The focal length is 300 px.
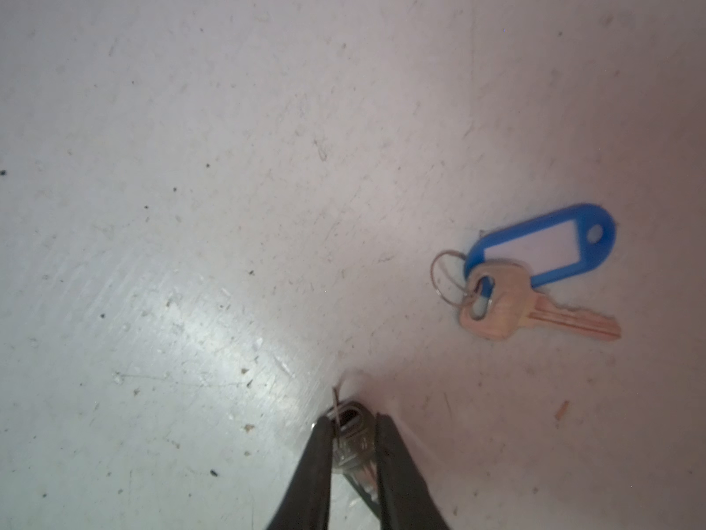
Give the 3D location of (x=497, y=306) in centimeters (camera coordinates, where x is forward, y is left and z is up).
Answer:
(10.2, -4.9, -1.3)

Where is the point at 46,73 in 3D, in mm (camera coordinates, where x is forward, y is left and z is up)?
(113, 119, 70)

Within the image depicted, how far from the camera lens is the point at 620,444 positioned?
0.103 metres

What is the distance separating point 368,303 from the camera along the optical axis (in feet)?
0.354

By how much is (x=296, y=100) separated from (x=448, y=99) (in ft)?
0.177

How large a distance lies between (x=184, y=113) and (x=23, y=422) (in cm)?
13.5

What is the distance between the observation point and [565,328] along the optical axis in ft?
0.334

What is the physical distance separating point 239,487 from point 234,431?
0.021 meters

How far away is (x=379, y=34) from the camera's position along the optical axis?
104 mm

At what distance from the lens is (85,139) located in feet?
0.372

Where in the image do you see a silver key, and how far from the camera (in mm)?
(351,443), 107 mm

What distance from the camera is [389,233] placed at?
0.349ft

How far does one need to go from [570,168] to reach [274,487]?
0.153m

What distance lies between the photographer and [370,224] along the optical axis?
0.351ft

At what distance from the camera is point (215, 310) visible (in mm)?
112

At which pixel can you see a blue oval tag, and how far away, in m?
(553, 239), 0.101 m
